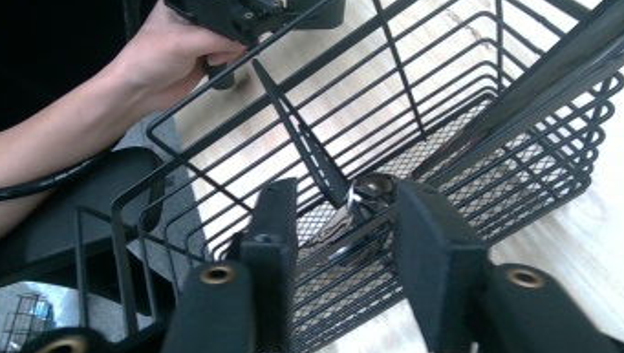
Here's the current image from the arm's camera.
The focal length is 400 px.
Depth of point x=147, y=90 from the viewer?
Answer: 30.9 centimeters.
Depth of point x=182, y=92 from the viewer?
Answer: 33.2 centimeters.
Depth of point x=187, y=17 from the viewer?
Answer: 27.6 centimeters.
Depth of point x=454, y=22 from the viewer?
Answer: 31.8 centimeters.
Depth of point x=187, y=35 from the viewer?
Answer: 28.1 centimeters.
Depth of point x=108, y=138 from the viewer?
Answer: 33.6 centimeters.
